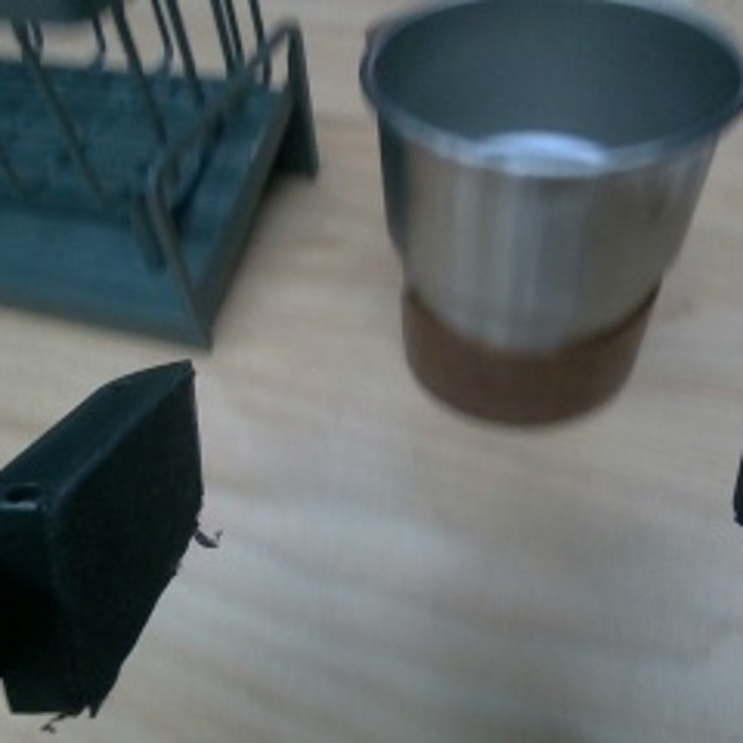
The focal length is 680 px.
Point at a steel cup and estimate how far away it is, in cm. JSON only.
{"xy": [552, 199], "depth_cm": 11.9}
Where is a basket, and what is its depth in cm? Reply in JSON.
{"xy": [57, 199], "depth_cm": 21.4}
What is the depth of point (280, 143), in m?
0.248
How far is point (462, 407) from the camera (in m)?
0.181
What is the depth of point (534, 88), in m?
0.176
